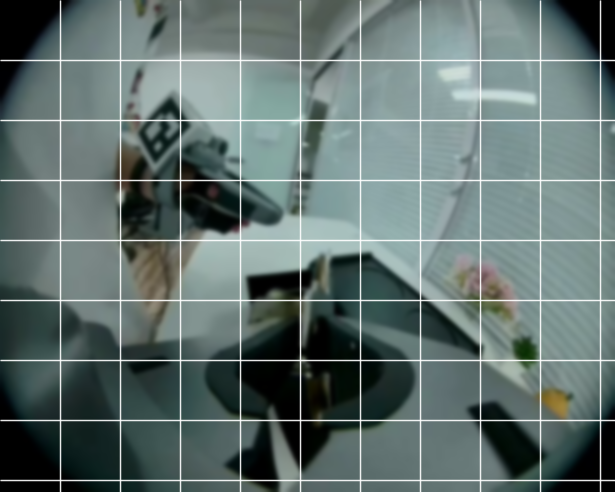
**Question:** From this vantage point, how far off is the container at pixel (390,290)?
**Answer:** ~8.0 inches.

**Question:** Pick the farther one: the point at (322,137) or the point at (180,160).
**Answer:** The point at (322,137).

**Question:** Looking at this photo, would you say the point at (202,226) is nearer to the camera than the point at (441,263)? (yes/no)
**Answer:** Yes.

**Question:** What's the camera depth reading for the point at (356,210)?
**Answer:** ~28.8 inches.

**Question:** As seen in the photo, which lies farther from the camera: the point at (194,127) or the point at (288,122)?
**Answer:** The point at (288,122).

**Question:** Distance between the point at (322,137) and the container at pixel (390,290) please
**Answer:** ~52.3 inches.

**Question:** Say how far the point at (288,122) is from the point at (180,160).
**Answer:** ~86.8 inches.

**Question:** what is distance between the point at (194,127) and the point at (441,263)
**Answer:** ~22.4 inches.

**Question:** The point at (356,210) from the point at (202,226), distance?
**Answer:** ~27.1 inches.

